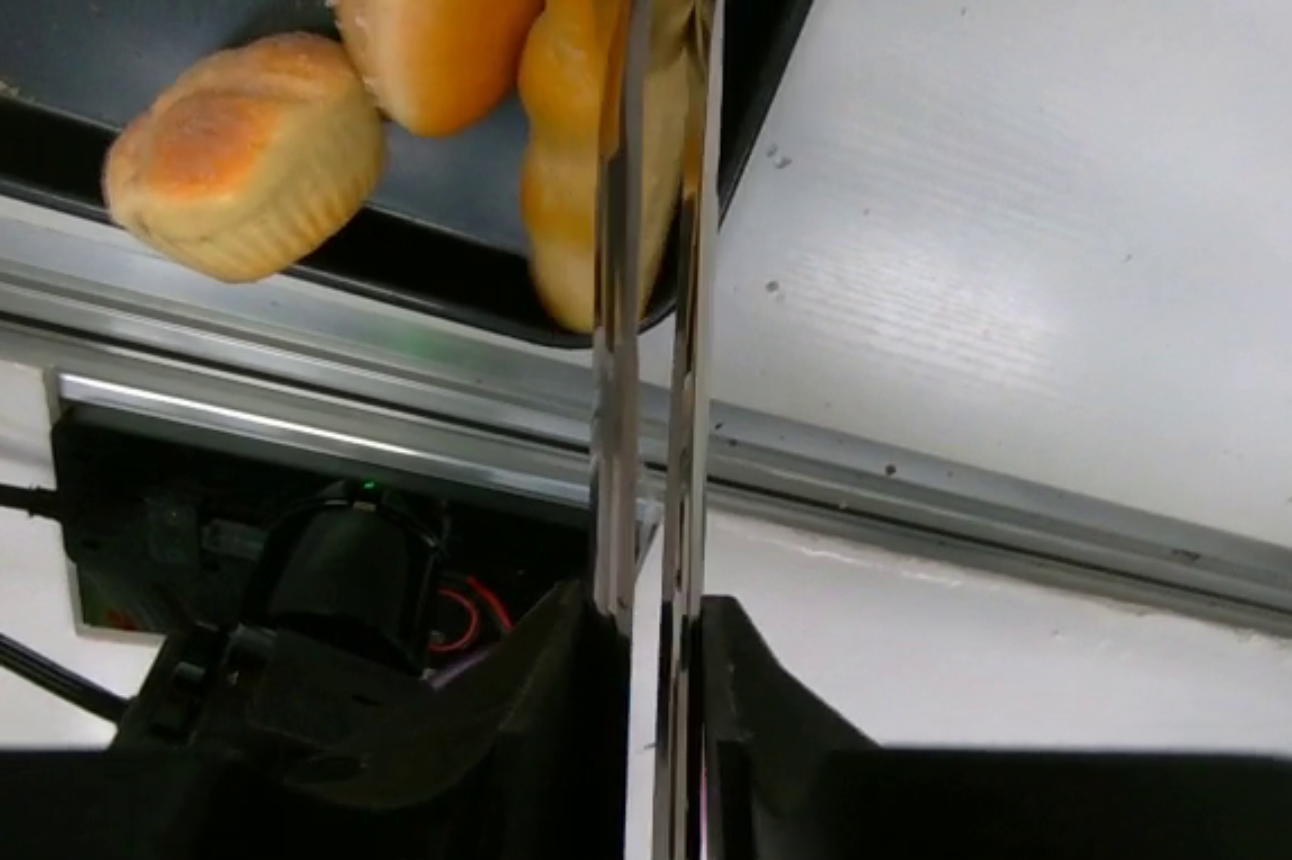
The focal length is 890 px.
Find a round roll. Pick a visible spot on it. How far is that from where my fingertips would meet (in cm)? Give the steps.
Where the fingertips would meet: pixel (643, 604), depth ≈ 14.9 cm
Round roll: pixel (248, 154), depth ≈ 18.4 cm
Ahead = object depth - fingertip depth = 18.4 - 14.9 = 3.5 cm
Right of the fingertips ≈ -8.4 cm
Down from the fingertips ≈ -9.0 cm
Straight-line distance = √(ahead² + right² + down²) = √(3.5² + (-8.4)² + (-9.0)²) = 12.8 cm
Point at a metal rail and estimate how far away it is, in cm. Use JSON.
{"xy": [1041, 532], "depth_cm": 35.5}
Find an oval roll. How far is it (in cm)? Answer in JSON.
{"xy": [559, 183], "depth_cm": 20.2}
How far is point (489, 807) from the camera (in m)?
0.07
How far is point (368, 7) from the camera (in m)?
0.18
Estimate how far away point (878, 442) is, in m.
0.32
